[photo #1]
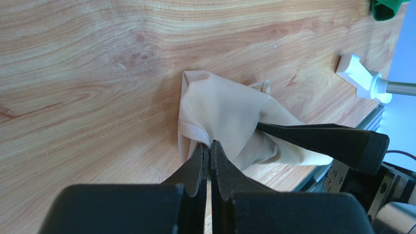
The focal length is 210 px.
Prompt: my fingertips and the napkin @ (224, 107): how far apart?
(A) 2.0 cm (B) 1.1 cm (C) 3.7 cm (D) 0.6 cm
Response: C

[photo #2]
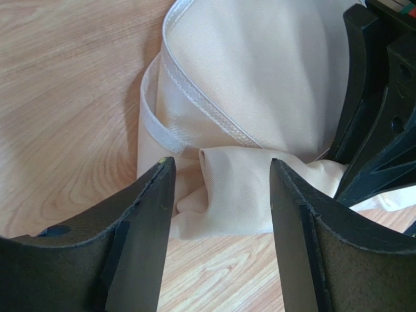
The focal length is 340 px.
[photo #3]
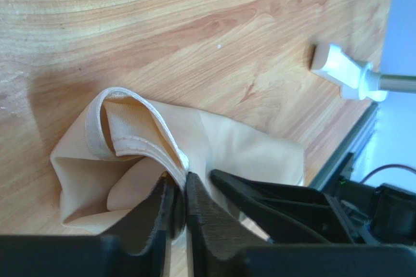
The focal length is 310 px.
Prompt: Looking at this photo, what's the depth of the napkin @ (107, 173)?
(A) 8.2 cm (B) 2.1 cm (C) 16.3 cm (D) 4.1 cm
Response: C

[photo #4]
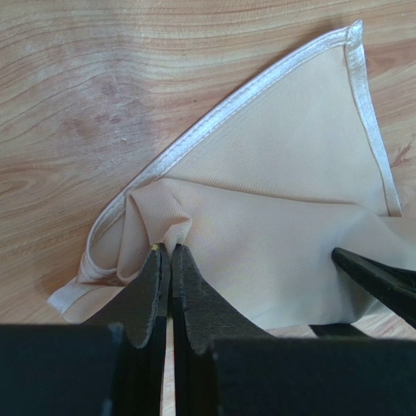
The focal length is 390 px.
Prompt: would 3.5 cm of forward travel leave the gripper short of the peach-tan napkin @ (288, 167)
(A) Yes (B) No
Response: A

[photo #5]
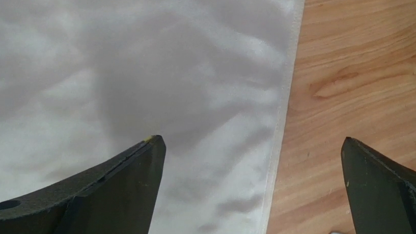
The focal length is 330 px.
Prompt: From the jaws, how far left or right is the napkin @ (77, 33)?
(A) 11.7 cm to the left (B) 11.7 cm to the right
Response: A

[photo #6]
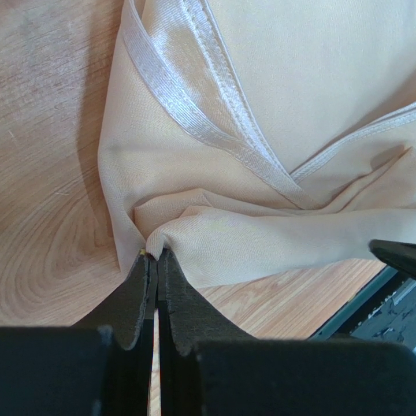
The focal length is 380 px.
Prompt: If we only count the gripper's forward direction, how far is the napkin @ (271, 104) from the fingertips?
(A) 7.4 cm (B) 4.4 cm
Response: A

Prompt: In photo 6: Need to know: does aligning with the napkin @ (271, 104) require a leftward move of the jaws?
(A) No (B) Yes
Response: A

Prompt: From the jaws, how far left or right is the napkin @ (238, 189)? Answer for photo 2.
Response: 0.8 cm to the right.

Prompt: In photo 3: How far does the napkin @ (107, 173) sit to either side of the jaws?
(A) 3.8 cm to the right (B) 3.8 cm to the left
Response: B

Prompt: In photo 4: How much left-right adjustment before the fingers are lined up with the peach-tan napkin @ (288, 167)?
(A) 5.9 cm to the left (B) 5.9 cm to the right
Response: B

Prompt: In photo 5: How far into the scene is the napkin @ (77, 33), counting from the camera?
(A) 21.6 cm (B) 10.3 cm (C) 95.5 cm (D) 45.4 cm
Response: A

